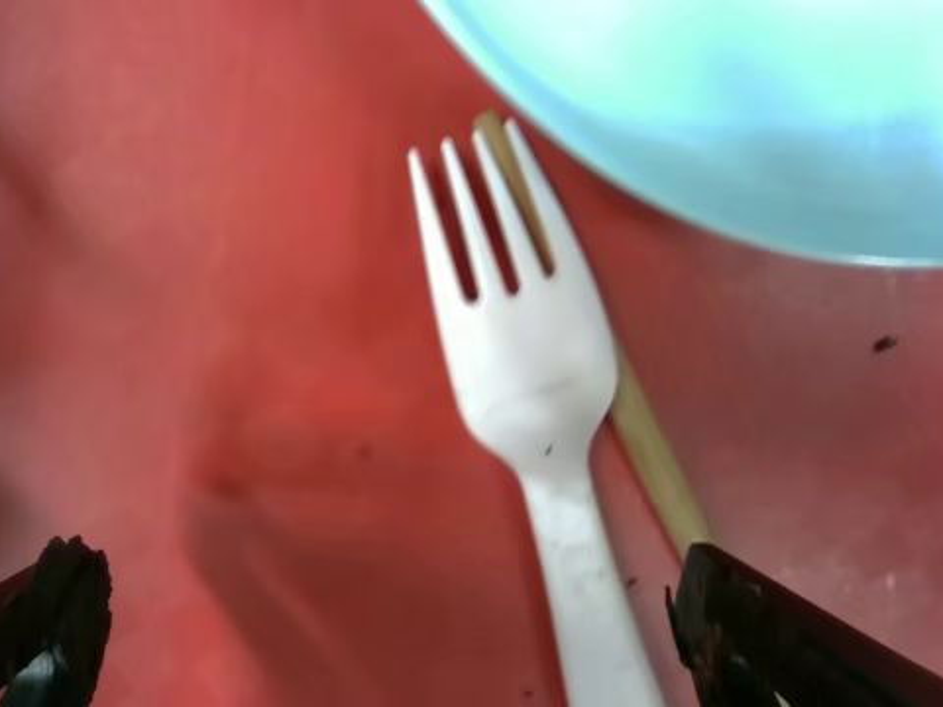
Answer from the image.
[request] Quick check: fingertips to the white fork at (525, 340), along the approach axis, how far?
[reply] 1.1 in
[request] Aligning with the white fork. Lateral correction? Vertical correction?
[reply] 0.9 in to the right; 1.1 in up
